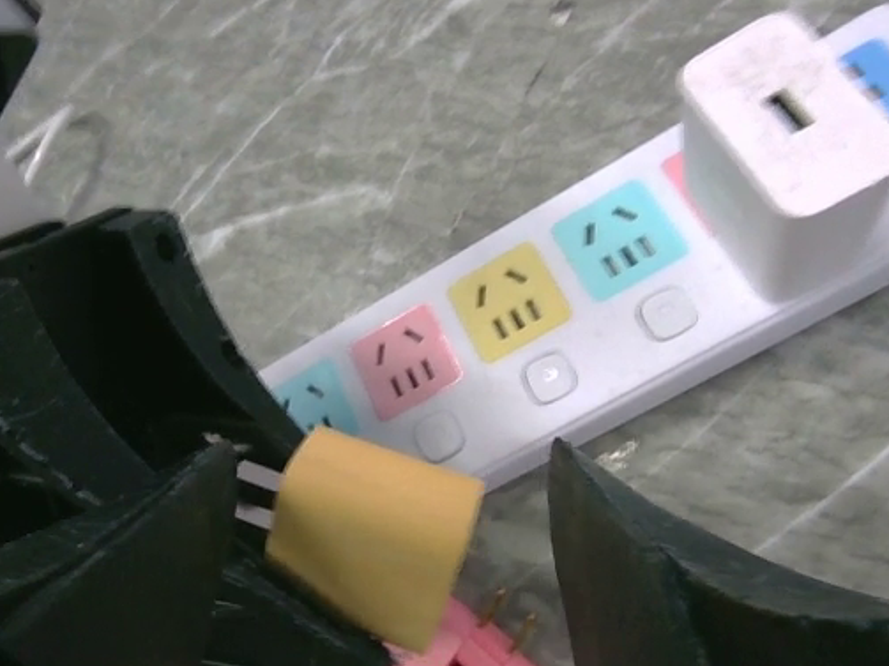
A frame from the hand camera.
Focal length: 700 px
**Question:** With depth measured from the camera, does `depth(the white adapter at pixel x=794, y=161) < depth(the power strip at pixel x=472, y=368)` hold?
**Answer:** yes

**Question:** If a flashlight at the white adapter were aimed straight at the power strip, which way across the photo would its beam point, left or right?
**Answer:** left

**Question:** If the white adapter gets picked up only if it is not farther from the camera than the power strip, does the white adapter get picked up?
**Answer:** yes

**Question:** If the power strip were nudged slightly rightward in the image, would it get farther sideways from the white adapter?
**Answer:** no

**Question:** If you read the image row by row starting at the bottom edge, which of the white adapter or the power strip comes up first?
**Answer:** the power strip

